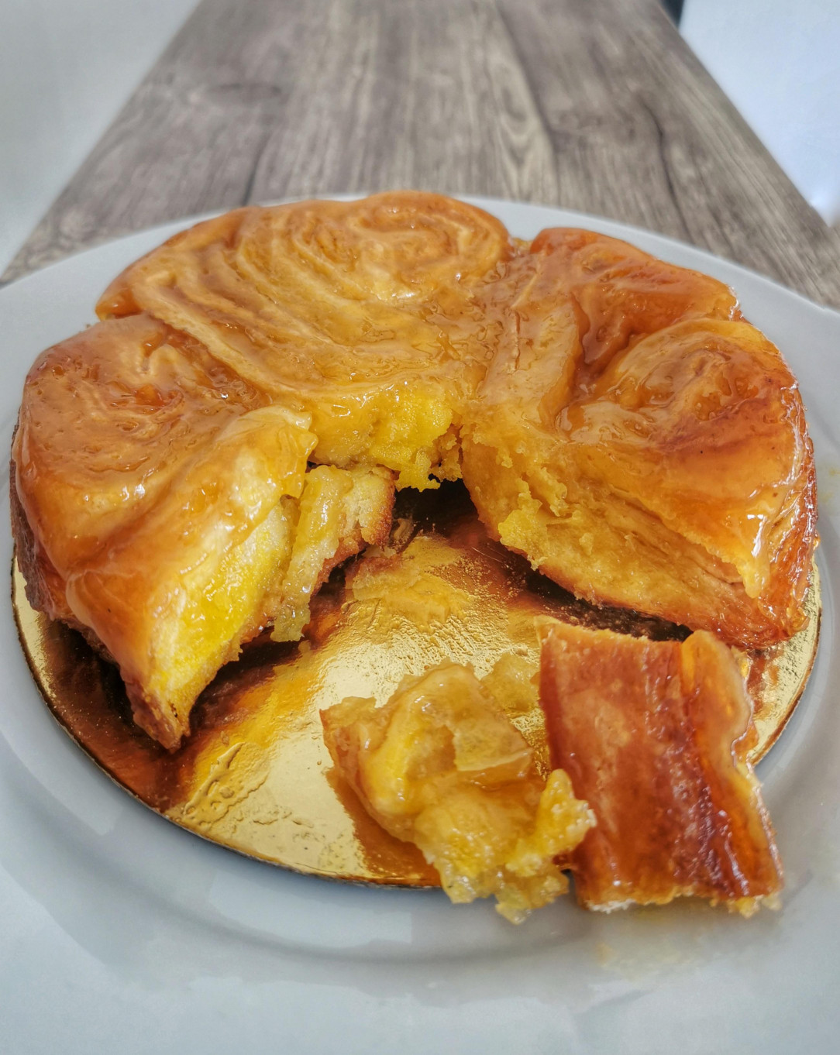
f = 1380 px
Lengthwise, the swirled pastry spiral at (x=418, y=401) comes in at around 18.0 centimeters.
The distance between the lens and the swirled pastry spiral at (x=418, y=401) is 32.1 centimeters.
